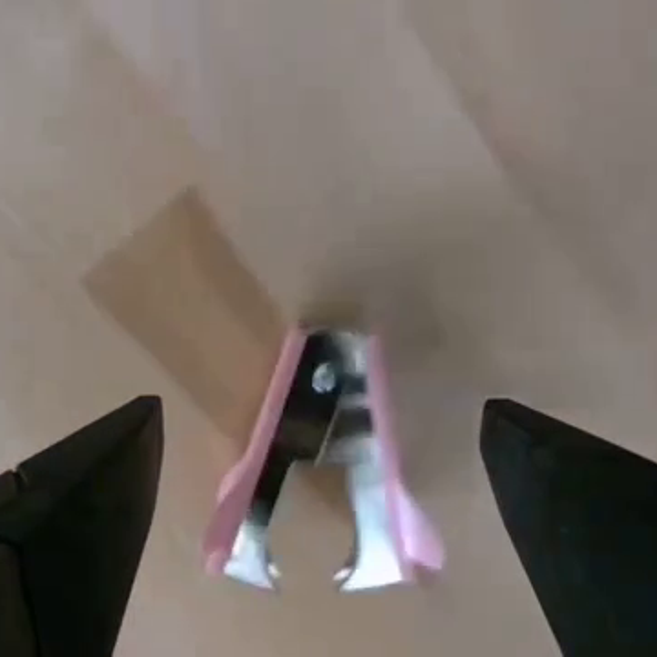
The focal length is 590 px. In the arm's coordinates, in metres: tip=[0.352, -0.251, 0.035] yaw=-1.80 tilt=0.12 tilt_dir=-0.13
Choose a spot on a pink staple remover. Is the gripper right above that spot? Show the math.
Pink staple remover: at (327, 420)
Going straight down, the gripper lands at: (323, 417)
Error right in the image ≈ 0.001 m
Error up in the image ≈ -0.001 m
Image right, in the arm's axes = (cos(yaw), sin(yaw)) = (cos(-1.80), sin(-1.80)) = (-0.227, -0.974)
Image up, in the arm's axes = (-sin(yaw), cos(yaw)) = (0.974, -0.227)
Move = error right × image right + error up × image up = 0.001 × (-0.227, -0.974) + (-0.001) × (0.974, -0.227) = (-0.001, -0.001) m
Goal = tip + move = (0.352, -0.251) + (-0.001, -0.001) = (0.351, -0.252) m
Distance to move = √((-0.001)² + (-0.001)²) = 0.001 m
Lined up (within 0.02 m)? 0.001 < 0.02, so yes
